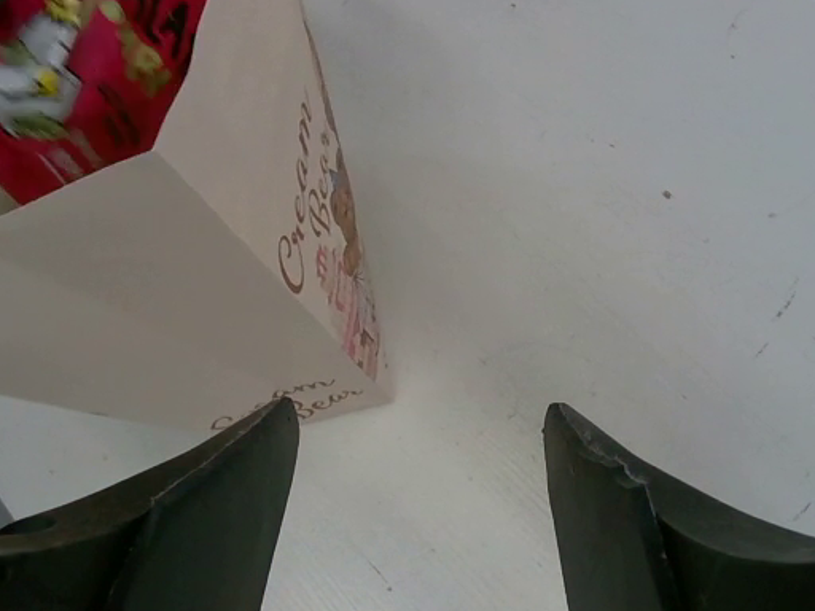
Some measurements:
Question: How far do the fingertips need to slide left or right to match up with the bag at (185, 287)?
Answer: 7.9 cm left, roughly.

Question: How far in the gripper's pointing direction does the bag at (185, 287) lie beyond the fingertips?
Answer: About 6.0 cm, forward only.

